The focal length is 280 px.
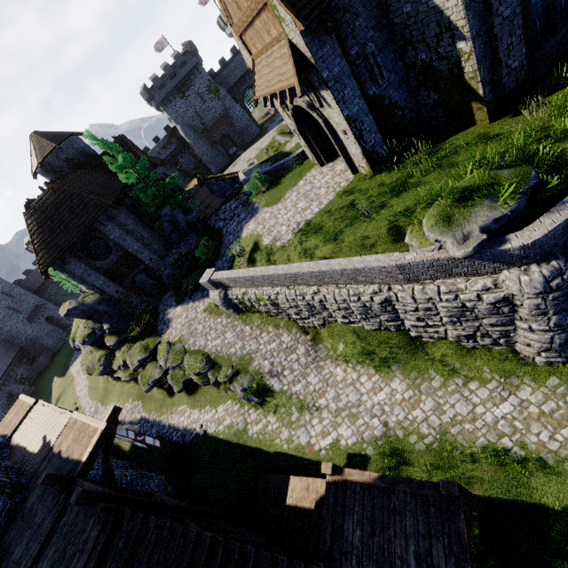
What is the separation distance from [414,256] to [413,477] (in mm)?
7057

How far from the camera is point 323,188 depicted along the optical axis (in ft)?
48.3

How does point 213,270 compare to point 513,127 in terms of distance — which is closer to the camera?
point 513,127

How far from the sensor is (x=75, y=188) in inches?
797

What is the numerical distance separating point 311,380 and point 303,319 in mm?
2948

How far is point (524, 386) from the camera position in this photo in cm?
888

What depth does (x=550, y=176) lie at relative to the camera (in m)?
7.56

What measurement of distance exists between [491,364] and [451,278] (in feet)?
11.7

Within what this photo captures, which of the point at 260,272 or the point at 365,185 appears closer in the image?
the point at 365,185

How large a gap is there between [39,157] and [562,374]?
129 ft

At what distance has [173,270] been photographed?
75.9 ft

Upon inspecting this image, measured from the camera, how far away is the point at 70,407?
3103 centimetres

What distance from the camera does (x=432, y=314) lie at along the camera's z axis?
9523mm

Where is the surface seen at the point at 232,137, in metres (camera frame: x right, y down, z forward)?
(-9.95, -28.14, 54.41)

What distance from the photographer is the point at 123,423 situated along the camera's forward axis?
2114cm

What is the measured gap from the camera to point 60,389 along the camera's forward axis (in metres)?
36.6

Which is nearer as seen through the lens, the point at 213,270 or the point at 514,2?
the point at 514,2

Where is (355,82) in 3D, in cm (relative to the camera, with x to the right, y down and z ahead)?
(262, -737, 1041)

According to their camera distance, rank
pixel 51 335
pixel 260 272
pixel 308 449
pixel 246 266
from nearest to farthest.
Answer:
pixel 308 449
pixel 260 272
pixel 246 266
pixel 51 335

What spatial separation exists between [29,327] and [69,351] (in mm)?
12177

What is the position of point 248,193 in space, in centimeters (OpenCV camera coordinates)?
(-274, -711, 2219)

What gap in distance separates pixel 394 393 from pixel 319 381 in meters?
3.42

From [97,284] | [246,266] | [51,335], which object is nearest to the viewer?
[246,266]
